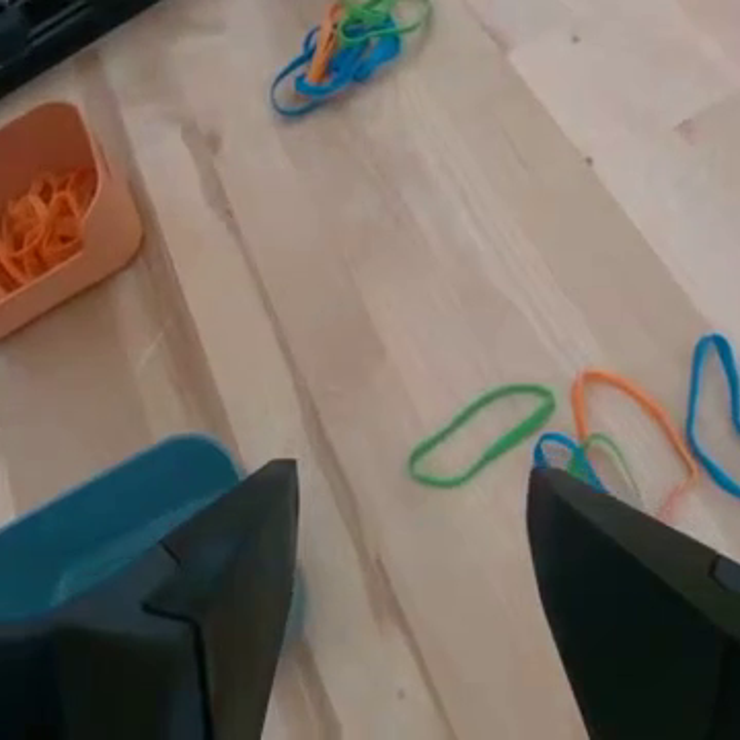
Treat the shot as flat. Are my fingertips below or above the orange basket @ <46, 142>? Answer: In the shot, the fingertips are below the orange basket @ <46, 142>.
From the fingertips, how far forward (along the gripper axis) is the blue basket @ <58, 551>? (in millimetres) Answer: The forward distance from the fingertips along the gripper's axis to the blue basket @ <58, 551> is 189 millimetres.
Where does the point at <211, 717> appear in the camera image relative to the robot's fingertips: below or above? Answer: In the camera image, the point at <211, 717> is below the robot's fingertips.
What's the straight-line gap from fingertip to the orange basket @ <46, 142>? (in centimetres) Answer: From the end effector fingertips to the orange basket @ <46, 142> it is 41.1 centimetres.
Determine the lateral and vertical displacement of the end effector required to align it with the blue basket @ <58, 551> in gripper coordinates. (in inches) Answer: To center the blue basket @ <58, 551> on the tool axis, the gripper moves 6.4 inches left and 5.8 inches down.
